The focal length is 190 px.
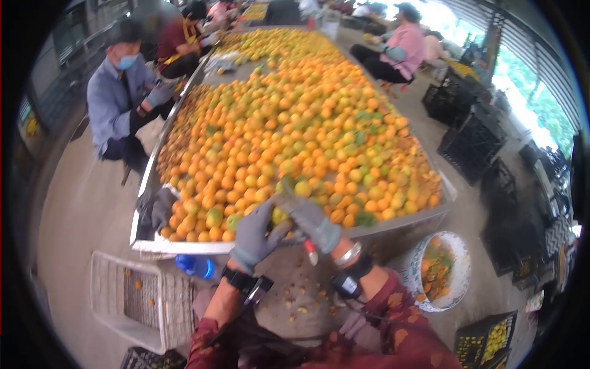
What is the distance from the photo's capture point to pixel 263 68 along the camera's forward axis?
99.2cm

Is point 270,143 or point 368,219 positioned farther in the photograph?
point 270,143

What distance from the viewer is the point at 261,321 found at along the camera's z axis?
24.85 inches

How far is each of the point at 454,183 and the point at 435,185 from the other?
944 millimetres

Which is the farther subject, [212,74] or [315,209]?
[212,74]

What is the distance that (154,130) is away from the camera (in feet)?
3.985

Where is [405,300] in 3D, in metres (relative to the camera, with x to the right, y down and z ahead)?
(0.201, 0.231, 0.257)

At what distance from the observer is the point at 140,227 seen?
0.395m

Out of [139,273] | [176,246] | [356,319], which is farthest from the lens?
[139,273]

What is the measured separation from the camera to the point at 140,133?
3.219 feet

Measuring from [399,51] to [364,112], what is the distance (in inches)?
36.93

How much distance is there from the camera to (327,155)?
604mm

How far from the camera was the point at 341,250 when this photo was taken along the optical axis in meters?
0.317

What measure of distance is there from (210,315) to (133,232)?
35.9 centimetres

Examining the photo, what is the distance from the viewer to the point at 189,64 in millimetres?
1289

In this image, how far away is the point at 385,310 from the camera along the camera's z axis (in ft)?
0.877

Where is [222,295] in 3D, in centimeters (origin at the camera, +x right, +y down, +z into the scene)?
(-13.9, 21.4, 27.5)

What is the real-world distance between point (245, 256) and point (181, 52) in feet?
4.902

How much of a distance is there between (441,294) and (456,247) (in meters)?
0.208

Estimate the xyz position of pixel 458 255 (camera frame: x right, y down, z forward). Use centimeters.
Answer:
(66.3, 32.1, 51.7)

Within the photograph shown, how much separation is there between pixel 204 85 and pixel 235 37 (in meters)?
1.085

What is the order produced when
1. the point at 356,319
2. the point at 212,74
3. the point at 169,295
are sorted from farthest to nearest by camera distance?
1. the point at 212,74
2. the point at 169,295
3. the point at 356,319

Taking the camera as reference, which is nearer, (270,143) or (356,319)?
(356,319)
